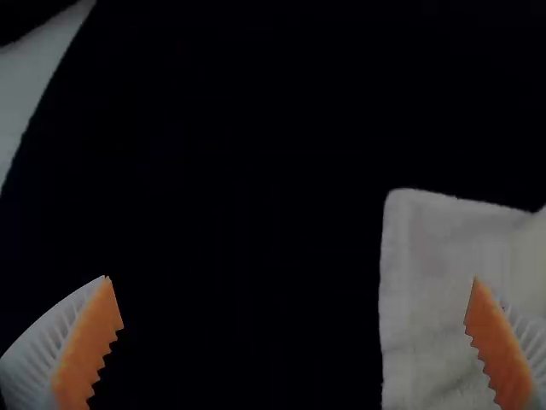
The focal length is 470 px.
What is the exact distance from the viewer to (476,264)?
30.0cm

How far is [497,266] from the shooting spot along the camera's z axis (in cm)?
29.9

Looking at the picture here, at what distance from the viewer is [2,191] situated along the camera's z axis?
0.34m

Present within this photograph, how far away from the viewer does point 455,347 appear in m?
0.27

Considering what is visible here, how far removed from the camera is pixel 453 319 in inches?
11.06

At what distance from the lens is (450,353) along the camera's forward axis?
10.61 inches

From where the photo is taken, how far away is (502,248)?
1.000ft

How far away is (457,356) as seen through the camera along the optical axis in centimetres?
26.8

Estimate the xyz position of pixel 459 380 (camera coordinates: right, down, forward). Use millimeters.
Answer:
(101, 104, 260)

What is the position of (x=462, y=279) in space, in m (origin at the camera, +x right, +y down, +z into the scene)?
(0.110, 0.044, 0.295)

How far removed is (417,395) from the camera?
0.844 ft
